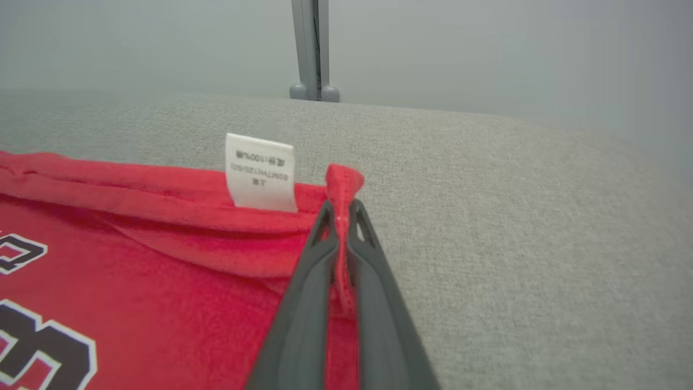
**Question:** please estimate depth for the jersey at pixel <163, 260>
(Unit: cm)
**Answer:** About 14.5 cm.

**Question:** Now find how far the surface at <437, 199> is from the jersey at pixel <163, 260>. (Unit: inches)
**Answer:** ~7.0 in

